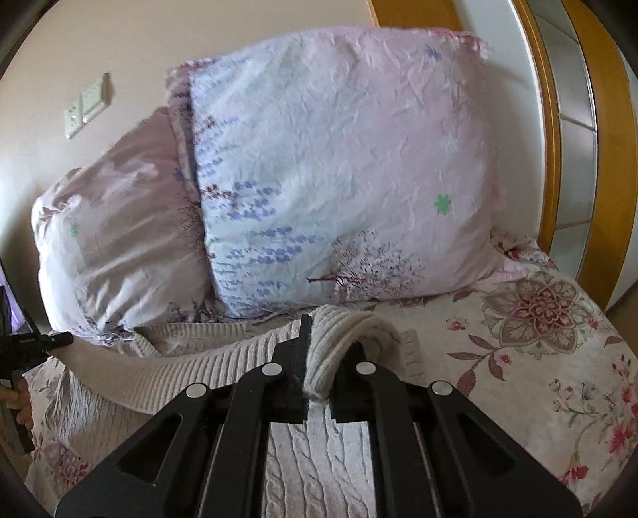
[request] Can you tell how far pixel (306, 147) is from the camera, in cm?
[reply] The camera is 23.8 centimetres from pixel (306, 147).
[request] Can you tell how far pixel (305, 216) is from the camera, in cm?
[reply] The camera is 25.9 centimetres from pixel (305, 216).
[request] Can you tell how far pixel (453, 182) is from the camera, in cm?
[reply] The camera is 23.5 centimetres from pixel (453, 182).
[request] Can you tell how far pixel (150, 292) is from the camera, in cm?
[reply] The camera is 28.0 centimetres from pixel (150, 292).
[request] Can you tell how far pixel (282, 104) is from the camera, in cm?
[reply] The camera is 23.0 centimetres from pixel (282, 104).
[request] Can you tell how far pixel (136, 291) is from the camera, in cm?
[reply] The camera is 27.6 centimetres from pixel (136, 291).
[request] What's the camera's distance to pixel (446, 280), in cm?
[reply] Around 27.9 centimetres.
